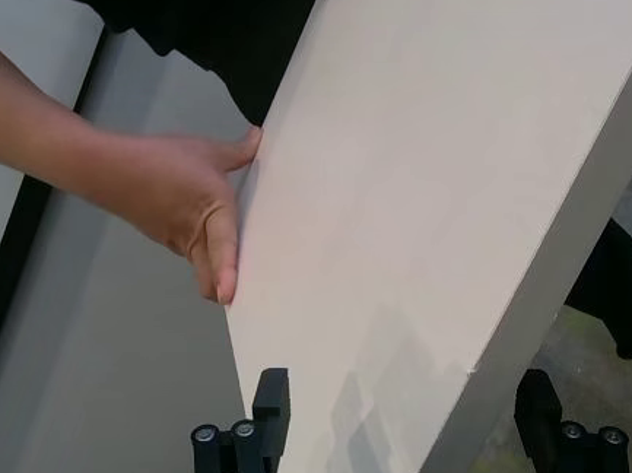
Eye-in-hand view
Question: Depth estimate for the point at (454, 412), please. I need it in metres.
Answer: 0.146 metres

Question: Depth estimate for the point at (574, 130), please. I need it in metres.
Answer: 0.133 metres

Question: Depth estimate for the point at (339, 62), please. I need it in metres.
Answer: 0.339 metres

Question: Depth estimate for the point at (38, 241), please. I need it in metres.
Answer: 1.255 metres

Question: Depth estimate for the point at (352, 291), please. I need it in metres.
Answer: 0.224 metres

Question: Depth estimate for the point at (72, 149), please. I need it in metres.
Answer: 0.426 metres

